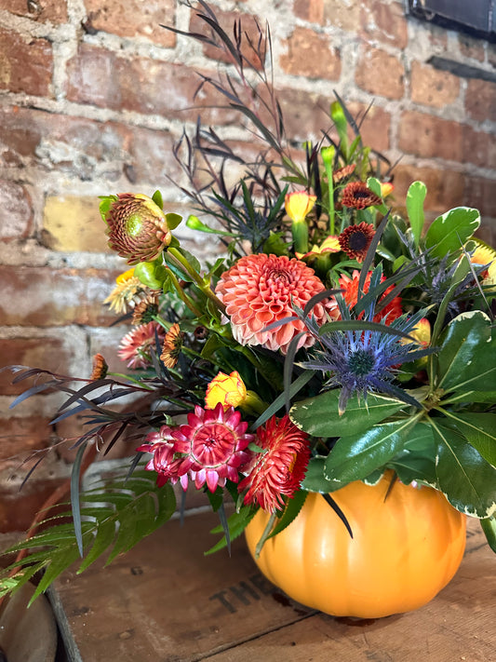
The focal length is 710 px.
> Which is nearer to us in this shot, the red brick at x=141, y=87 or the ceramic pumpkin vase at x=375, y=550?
The ceramic pumpkin vase.
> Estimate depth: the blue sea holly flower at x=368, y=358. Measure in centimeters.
~45.6 centimeters.
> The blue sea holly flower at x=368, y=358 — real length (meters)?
~0.083 meters.
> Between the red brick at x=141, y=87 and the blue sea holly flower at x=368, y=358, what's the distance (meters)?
~0.448 meters.
